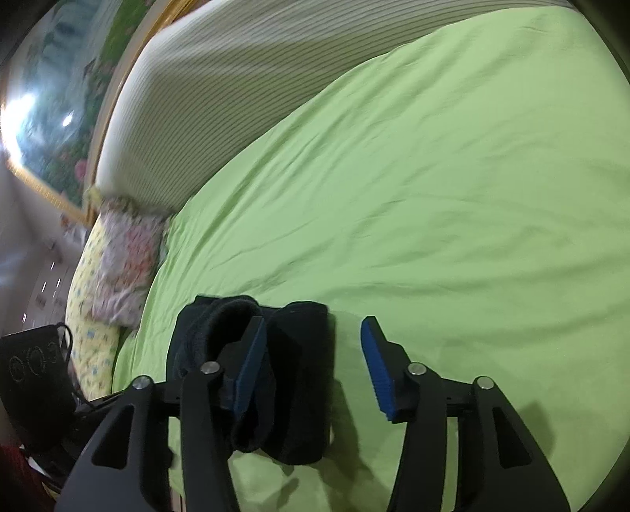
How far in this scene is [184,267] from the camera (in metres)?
0.505

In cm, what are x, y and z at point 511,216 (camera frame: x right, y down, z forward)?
(15.2, -3.3, 13.4)

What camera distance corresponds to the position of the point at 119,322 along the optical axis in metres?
0.563

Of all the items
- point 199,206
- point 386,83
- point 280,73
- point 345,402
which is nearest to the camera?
point 345,402

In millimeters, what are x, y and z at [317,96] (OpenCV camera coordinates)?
(14, -290, 362)

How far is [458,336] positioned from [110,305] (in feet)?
2.776

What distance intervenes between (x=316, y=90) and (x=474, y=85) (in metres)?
0.283

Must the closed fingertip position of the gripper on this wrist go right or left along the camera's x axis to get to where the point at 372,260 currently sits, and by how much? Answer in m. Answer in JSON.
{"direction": "right", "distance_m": 0.051}

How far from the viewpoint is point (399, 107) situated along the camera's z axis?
25.5cm

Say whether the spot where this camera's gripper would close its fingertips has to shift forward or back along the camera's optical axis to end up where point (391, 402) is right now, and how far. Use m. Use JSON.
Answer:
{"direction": "back", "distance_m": 0.060}

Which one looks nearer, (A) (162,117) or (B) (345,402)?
(B) (345,402)

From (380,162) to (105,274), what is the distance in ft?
2.698

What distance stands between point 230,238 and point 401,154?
303 mm

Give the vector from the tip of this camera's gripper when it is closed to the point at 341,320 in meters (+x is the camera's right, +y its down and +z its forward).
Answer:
(0.024, 0.013, 0.064)

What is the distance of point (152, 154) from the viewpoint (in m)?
0.485

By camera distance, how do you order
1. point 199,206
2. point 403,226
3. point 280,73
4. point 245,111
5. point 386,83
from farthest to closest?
point 199,206 > point 245,111 > point 280,73 > point 386,83 > point 403,226

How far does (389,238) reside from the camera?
19.9 cm

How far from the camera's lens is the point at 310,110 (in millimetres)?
363

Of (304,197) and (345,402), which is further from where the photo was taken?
(304,197)

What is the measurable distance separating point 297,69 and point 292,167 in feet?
0.641

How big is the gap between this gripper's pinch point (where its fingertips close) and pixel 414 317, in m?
0.074

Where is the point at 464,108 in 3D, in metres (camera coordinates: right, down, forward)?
(0.171, -0.168, 0.190)

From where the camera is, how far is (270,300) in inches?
10.67

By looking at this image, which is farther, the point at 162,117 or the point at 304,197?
the point at 162,117

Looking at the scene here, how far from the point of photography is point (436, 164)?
194 millimetres

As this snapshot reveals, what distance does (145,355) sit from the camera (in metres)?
0.488

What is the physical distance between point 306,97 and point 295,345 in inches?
16.84
